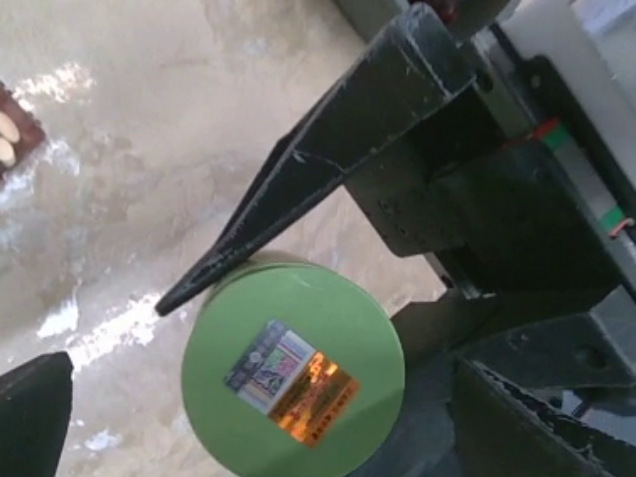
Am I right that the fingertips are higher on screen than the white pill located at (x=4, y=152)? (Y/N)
N.
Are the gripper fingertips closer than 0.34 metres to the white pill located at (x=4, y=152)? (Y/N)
Y.
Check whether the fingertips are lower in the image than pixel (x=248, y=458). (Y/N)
N.
